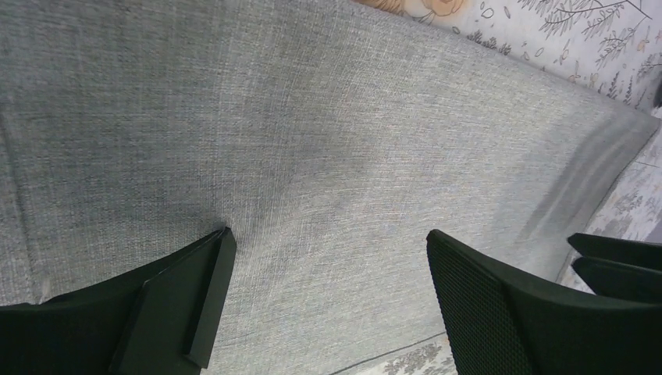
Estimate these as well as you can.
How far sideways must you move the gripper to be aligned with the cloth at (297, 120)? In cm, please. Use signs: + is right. -1.3
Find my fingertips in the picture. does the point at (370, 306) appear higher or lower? lower
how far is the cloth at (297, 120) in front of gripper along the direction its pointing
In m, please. 0.033
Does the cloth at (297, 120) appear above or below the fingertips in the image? above
